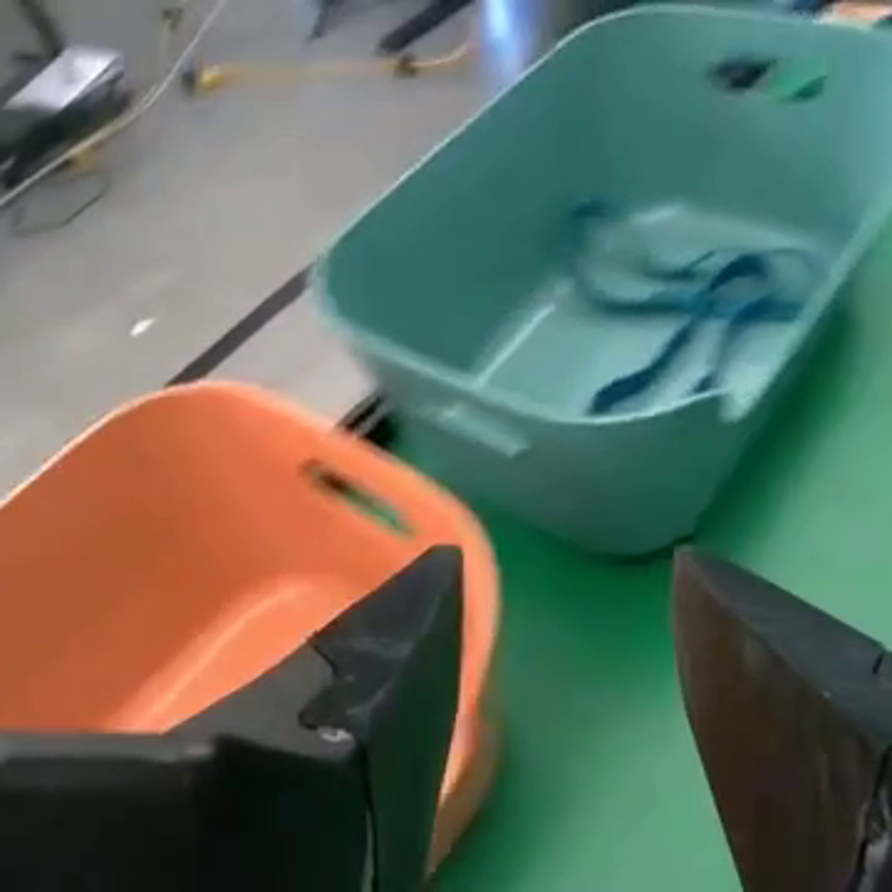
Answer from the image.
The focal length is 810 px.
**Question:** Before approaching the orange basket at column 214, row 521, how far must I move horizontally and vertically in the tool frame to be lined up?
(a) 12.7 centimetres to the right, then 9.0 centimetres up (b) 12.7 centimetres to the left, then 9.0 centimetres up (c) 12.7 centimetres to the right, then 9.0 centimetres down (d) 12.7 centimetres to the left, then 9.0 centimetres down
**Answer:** d

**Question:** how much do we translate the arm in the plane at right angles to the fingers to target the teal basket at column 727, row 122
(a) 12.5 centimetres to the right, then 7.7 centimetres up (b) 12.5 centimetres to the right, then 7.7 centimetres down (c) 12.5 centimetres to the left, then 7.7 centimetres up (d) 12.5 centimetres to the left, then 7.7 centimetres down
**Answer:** a

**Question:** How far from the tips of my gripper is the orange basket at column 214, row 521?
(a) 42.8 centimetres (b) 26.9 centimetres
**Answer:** b

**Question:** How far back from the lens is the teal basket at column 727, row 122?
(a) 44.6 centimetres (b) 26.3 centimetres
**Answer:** a

